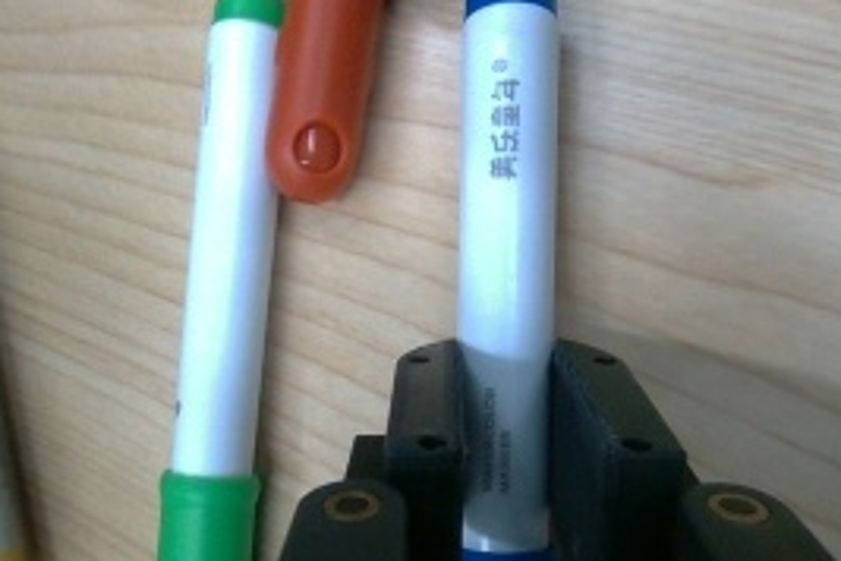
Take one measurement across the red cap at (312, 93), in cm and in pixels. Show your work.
True size ≈ 1.5 cm
Edge pixels: (277, 88), (367, 102)
Apparent size = √((367 − 277)² + (102 − 88)²) = 91 px
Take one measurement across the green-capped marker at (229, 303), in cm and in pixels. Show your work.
True size ≈ 1.4 cm
Edge pixels: (185, 301), (267, 306)
Apparent size = √((267 − 185)² + (306 − 301)²) = 82 px
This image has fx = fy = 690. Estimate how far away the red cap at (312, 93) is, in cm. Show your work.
Depth = focal length × true size / apparent size = 690 × 1.5 / 91 = 11.4 cm
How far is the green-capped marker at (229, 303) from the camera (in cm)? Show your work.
Depth = focal length × true size / apparent size = 690 × 1.4 / 82 = 11.8 cm
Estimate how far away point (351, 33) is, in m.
0.115
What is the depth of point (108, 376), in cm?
14.4
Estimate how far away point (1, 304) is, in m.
0.154
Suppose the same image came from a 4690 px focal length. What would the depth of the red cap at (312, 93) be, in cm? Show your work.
Depth = focal length × true size / apparent size = 4690 × 1.5 / 91 = 77.3 cm
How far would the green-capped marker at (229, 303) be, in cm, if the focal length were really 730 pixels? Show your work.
Depth = focal length × true size / apparent size = 730 × 1.4 / 82 = 12.5 cm
